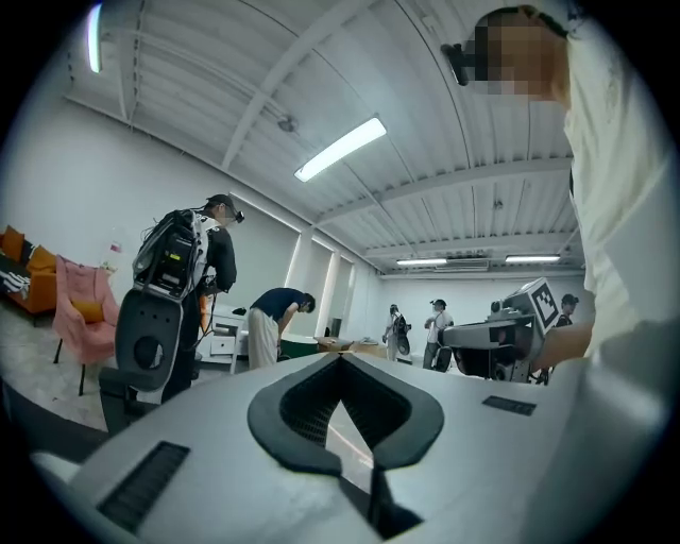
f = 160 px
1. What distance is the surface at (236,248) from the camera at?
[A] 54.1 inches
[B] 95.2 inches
B
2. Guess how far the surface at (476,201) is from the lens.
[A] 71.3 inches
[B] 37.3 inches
A
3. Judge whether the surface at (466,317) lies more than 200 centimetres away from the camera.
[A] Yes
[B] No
A
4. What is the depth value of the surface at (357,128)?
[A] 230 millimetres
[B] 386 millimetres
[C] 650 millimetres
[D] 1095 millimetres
D
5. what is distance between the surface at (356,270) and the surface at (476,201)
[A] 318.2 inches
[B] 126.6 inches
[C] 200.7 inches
B
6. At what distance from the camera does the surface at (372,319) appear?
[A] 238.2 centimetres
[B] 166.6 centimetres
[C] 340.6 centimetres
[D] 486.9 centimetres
D
